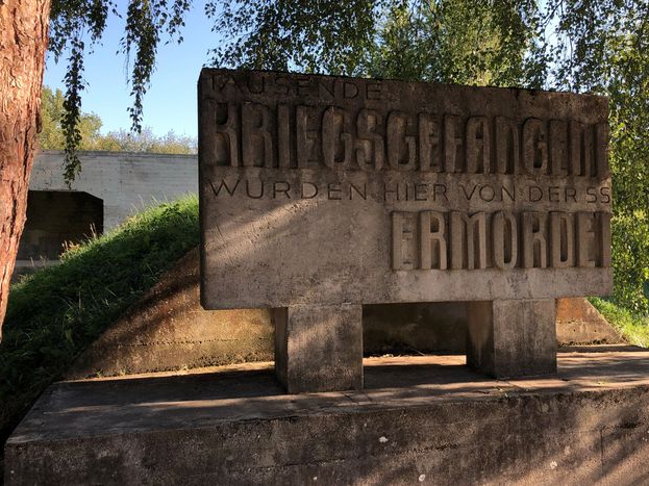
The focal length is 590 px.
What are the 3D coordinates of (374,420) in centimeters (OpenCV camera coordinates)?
(34, 120, 393)

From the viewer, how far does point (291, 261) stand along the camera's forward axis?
4.36 metres

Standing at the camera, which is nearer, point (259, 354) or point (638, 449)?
point (638, 449)

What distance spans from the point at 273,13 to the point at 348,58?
49.3 inches

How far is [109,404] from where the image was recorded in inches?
169

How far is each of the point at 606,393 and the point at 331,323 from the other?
2.14 metres

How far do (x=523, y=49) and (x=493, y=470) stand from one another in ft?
19.2

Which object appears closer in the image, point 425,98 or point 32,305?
point 425,98

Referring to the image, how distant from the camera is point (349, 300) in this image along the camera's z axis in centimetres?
445

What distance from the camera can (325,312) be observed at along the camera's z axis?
4438mm

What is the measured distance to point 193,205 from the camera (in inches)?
367

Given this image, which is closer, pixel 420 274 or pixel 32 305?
pixel 420 274

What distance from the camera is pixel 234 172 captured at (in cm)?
425

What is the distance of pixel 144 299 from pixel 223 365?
41.4 inches

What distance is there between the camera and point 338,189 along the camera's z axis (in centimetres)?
445

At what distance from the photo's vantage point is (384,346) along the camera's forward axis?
656 centimetres

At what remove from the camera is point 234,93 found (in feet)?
14.1

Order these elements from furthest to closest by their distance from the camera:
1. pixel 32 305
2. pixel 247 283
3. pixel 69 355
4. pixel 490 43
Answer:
1. pixel 490 43
2. pixel 32 305
3. pixel 69 355
4. pixel 247 283

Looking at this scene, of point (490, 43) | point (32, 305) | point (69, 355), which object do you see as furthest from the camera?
point (490, 43)

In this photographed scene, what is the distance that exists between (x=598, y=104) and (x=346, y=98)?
2296 mm

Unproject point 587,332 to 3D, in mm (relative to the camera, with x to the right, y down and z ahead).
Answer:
(3180, 1085, 7030)

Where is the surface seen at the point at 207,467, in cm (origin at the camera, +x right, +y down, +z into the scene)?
(-73, 141, 368)

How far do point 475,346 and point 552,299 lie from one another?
0.77 meters
